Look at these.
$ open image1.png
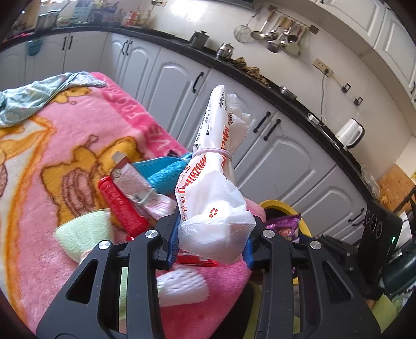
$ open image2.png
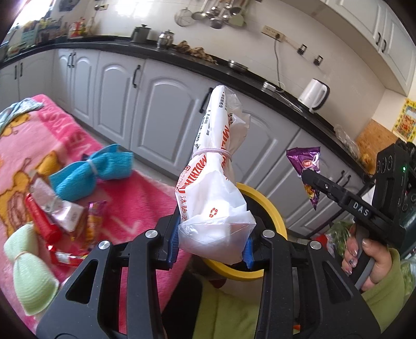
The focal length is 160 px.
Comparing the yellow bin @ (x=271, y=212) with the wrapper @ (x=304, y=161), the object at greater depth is the yellow bin.
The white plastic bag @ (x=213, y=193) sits nine centimetres from the camera.
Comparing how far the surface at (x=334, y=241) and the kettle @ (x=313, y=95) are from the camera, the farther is the kettle @ (x=313, y=95).
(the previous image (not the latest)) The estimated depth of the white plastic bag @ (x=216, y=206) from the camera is nine centimetres.
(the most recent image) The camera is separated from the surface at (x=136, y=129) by eighty-six centimetres.
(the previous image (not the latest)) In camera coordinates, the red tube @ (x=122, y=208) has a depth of eighteen centimetres.
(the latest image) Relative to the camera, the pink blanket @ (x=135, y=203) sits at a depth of twenty-three centimetres.
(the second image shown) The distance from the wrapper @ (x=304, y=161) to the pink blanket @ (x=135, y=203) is twenty-six centimetres.
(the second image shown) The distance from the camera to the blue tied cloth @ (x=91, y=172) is twenty-one centimetres.
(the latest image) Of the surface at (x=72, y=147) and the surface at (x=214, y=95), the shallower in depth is the surface at (x=214, y=95).
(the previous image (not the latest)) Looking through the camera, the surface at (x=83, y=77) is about thirty-eight centimetres away.
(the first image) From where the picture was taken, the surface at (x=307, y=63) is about eighty-four centimetres away.
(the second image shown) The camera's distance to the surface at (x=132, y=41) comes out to eighty-nine centimetres.
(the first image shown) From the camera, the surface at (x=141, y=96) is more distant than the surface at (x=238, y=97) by thirty centimetres.
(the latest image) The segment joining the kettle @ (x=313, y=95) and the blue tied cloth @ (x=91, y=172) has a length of one hundred twelve centimetres.
